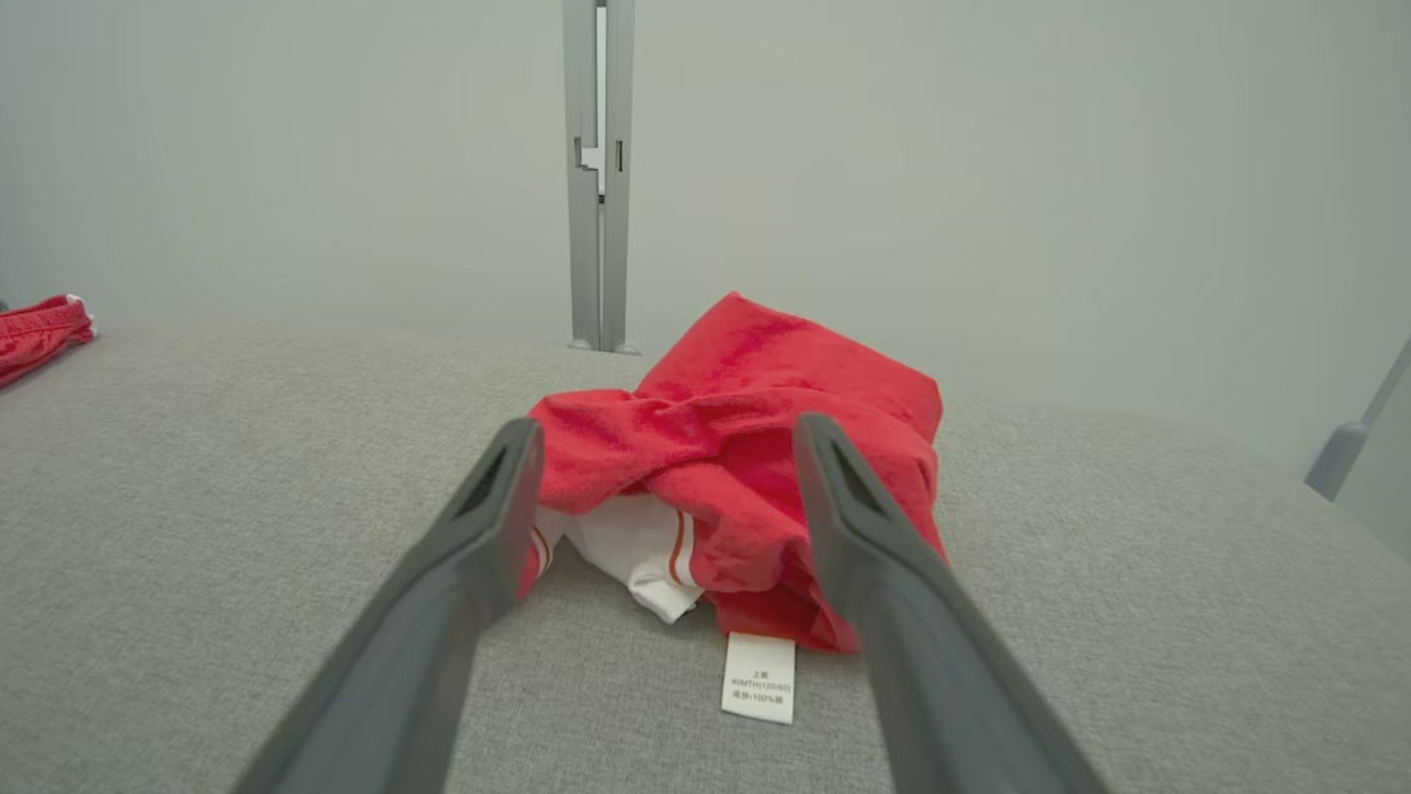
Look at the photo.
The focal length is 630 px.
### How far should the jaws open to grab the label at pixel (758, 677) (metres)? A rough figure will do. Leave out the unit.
0.03

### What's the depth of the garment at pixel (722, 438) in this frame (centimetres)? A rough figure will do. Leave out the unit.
25

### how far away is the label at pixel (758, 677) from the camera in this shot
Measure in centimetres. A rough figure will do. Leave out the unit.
24

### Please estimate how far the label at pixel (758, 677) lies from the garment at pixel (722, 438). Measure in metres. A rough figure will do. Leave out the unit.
0.09

